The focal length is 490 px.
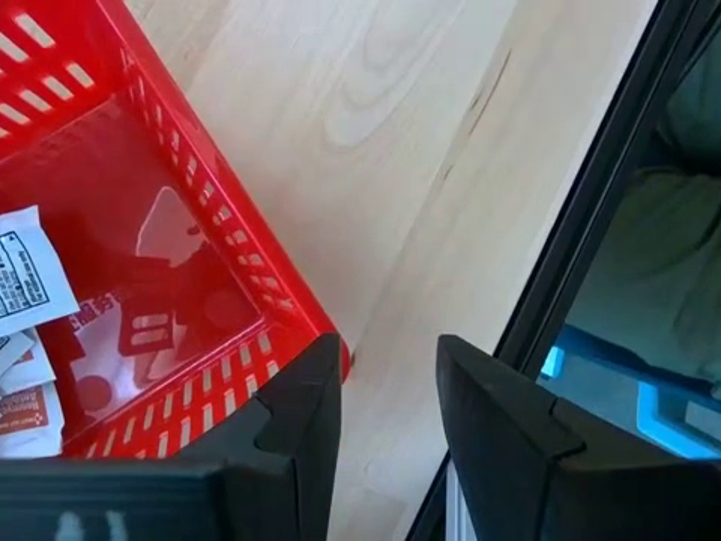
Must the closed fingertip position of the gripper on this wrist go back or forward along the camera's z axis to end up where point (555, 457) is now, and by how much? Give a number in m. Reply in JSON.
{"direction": "back", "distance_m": 0.050}

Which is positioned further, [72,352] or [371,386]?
[371,386]

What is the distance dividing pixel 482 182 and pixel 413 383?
0.263 ft

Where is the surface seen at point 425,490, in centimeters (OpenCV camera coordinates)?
(2.6, 8.7, 19.2)

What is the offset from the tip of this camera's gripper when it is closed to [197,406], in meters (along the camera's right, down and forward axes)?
(-0.056, 0.019, 0.031)

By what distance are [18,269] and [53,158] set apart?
3.7cm

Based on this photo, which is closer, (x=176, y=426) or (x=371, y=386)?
(x=176, y=426)

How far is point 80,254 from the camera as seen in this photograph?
0.15 metres

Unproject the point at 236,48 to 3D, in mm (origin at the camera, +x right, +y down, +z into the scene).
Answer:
(-40, -72, 158)

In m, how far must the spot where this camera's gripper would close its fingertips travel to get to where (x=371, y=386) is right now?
0.08

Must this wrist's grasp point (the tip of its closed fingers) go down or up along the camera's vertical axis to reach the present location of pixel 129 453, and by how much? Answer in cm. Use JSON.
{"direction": "down", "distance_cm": 3.3}

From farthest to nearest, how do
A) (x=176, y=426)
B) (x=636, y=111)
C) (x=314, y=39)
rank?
(x=636, y=111), (x=314, y=39), (x=176, y=426)

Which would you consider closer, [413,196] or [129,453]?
[129,453]

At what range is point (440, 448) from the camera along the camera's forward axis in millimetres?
191

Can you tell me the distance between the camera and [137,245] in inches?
6.15

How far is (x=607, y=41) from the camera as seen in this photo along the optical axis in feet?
0.61

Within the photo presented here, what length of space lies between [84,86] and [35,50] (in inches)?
1.00

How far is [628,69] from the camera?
19.1cm

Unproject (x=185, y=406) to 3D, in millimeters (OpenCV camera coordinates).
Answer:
(-53, 41, 144)

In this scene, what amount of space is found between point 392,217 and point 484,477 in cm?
11.1

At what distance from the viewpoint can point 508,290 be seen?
19.0 centimetres

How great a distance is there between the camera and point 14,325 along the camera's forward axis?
135 millimetres

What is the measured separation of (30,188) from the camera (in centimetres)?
14.7

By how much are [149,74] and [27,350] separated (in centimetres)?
9.4

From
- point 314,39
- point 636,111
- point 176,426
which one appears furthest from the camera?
point 636,111

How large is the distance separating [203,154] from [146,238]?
0.06m

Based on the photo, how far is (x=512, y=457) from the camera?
70 millimetres
